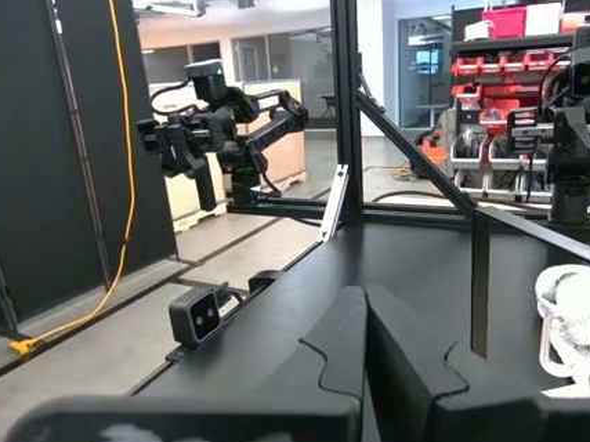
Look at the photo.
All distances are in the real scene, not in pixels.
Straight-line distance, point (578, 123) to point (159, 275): 8.6 feet.
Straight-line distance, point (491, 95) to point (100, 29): 6.7 feet.
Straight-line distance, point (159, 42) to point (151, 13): 0.9 feet.
